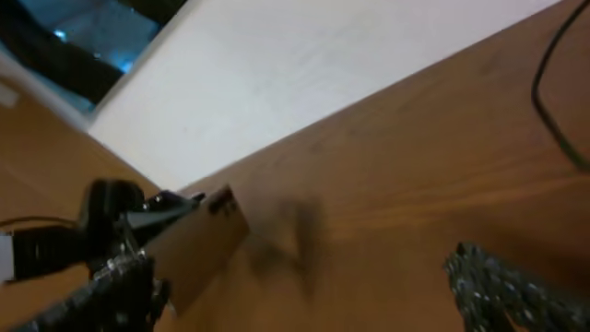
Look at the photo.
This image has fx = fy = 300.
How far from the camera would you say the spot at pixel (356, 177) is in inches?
approximately 18.8 inches

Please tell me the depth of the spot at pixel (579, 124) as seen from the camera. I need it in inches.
approximately 12.1 inches

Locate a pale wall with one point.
(304, 64)

